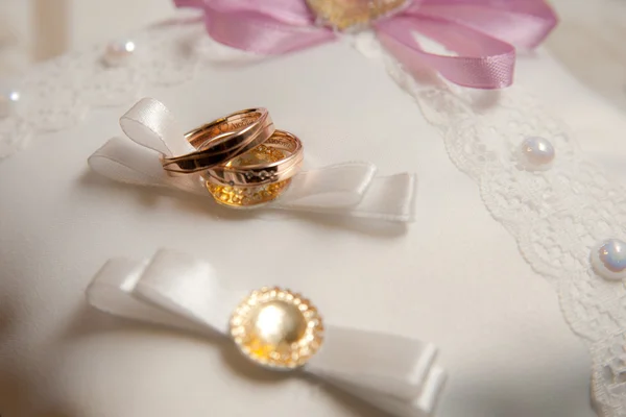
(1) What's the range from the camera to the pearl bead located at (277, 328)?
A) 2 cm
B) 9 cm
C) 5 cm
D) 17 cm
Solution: D) 17 cm
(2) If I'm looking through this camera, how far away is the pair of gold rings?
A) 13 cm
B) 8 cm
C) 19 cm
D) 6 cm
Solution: C) 19 cm
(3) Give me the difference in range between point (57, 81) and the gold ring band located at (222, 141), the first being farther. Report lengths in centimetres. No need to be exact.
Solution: 5 cm
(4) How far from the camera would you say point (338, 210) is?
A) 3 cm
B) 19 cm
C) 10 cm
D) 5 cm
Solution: B) 19 cm
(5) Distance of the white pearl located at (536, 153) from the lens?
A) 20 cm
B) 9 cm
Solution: A) 20 cm
